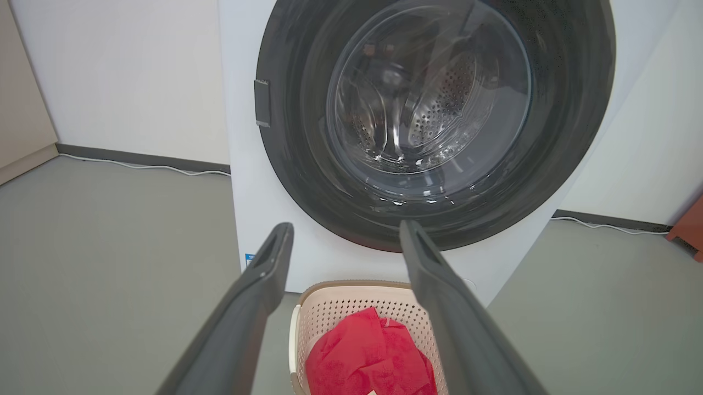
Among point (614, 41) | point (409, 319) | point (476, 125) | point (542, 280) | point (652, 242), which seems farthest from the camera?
point (652, 242)

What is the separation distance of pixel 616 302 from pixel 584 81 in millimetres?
880

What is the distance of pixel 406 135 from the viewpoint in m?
0.47

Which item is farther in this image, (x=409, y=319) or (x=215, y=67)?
(x=215, y=67)

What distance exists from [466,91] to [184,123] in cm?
113.4

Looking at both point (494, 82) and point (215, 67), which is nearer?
point (494, 82)

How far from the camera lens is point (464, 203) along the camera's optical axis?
0.48 metres

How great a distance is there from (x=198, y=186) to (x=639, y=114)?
1.82 meters

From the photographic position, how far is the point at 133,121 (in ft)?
3.65

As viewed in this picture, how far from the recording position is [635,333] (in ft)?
2.42

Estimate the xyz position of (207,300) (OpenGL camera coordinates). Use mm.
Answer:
(-355, -227, -661)

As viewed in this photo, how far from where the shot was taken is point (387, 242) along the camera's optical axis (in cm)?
52.3

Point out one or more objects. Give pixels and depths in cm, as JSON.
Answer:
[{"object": "basket", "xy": [351, 307], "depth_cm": 60.1}]

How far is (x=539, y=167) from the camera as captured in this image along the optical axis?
42.3 cm

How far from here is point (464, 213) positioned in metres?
0.49

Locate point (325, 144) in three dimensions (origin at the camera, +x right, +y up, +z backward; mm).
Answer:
(-43, 109, -453)

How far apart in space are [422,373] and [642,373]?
612 mm

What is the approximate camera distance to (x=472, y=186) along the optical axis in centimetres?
47.8
